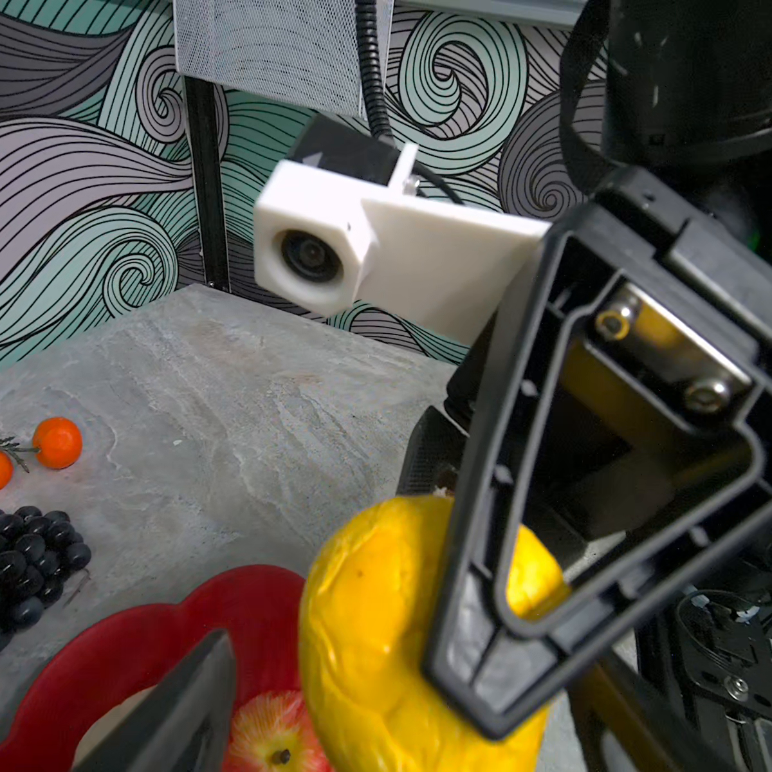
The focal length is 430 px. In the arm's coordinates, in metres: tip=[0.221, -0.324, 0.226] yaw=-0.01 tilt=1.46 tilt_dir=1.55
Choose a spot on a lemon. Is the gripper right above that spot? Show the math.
Lemon: pixel (385, 722)
Where the gripper would land: (401, 638)
Offset right in the picture ≈ -0.005 m
Offset up in the picture ≈ -0.023 m
Picture right, in the arm's axes = (cos(yaw), sin(yaw)) = (cos(-0.01), sin(-0.01)) = (1.000, -0.010)
Picture up, in the arm's axes = (-sin(yaw), cos(yaw)) = (0.010, 1.000)
Move = offset right · picture right + offset up · picture up = -0.005 · (1.000, -0.010) + (-0.023) · (0.010, 1.000) = (-0.005, -0.023) m
Target = tip + move = (0.221, -0.324) + (-0.005, -0.023) = (0.216, -0.347) m
Distance to move = √((-0.005)² + (-0.023)²) = 0.024 m
Lined up (within 0.02 m)? 0.024 ≥ 0.02, so no
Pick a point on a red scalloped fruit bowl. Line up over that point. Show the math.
Red scalloped fruit bowl: pixel (132, 647)
Where the gripper would land: (401, 638)
Offset right in the picture ≈ -0.142 m
Offset up in the picture ≈ 0.086 m, ignoring height (the point only appears below the landing spot because of the viewpoint)
Picture right, in the arm's axes = (cos(yaw), sin(yaw)) = (cos(-0.01), sin(-0.01)) = (1.000, -0.010)
Picture up, in the arm's axes = (-sin(yaw), cos(yaw)) = (0.010, 1.000)
Move = offset right · picture right + offset up · picture up = -0.142 · (1.000, -0.010) + 0.086 · (0.010, 1.000) = (-0.141, 0.087) m
Target = tip + move = (0.221, -0.324) + (-0.141, 0.087) = (0.080, -0.237) m
Distance to move = √((-0.141)² + 0.087²) = 0.166 m
Lined up before moving (within 0.02 m)? 0.166 ≥ 0.02, so no
